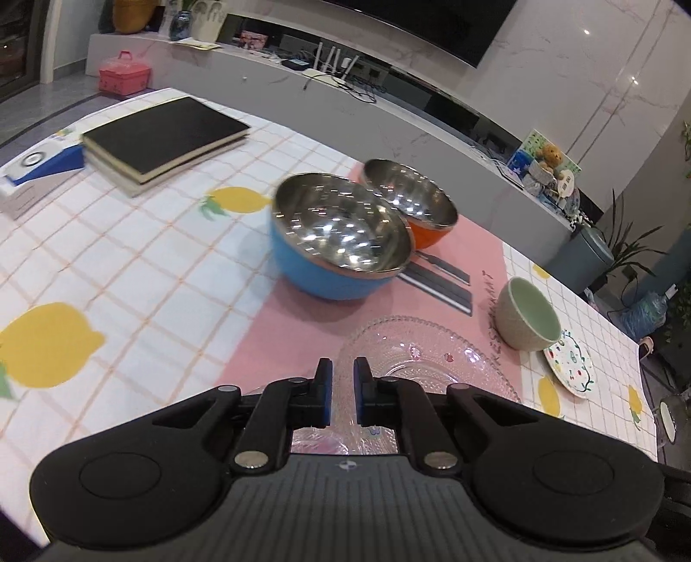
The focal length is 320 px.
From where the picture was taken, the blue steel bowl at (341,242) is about 12.2 inches away.
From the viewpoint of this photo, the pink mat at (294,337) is 10.6 inches away.
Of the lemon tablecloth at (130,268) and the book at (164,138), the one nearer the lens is the lemon tablecloth.
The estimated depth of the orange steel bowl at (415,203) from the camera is 15.9 inches.
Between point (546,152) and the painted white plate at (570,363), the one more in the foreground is the painted white plate at (570,363).
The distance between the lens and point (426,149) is 52.6 inches.
